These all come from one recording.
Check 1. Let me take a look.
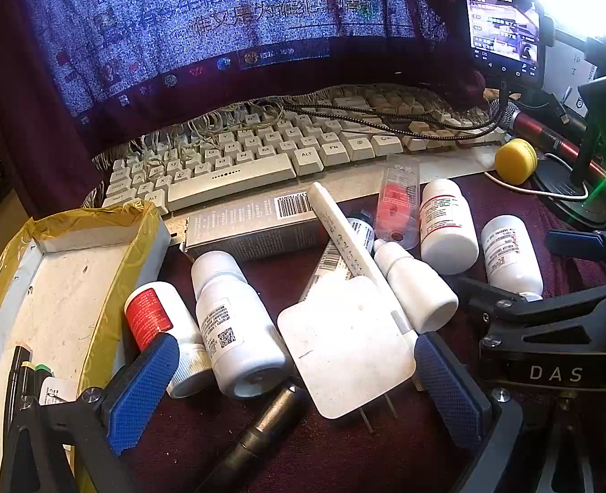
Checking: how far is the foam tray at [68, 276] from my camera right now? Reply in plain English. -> Around 18.0 centimetres.
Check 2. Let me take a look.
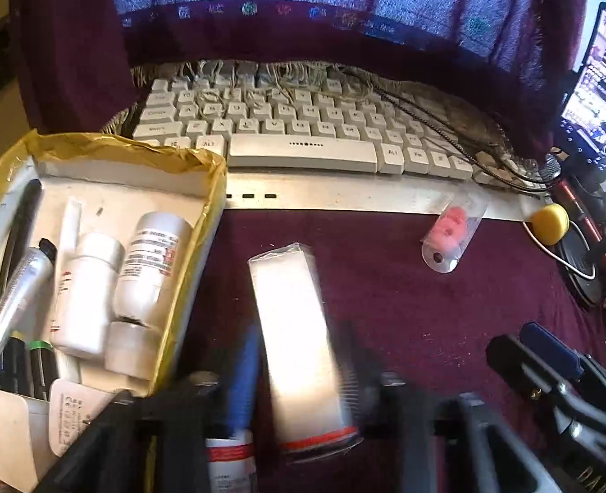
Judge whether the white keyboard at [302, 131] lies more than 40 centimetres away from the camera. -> No.
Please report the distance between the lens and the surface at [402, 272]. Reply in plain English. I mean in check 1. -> Looks like 13.5 centimetres.
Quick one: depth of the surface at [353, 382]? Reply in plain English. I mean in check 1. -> Close to 9.6 centimetres.
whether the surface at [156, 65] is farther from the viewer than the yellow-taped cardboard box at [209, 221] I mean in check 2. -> Yes.
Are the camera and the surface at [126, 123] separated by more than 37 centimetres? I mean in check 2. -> No.
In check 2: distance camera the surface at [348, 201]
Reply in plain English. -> 19.0 centimetres.
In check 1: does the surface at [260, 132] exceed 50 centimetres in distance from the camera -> No.
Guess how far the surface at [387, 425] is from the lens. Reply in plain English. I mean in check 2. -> That's 6.2 centimetres.
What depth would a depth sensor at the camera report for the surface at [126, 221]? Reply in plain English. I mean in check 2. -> Somewhere near 15.1 centimetres.
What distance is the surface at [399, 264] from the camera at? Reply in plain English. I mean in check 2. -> 17.0 centimetres.
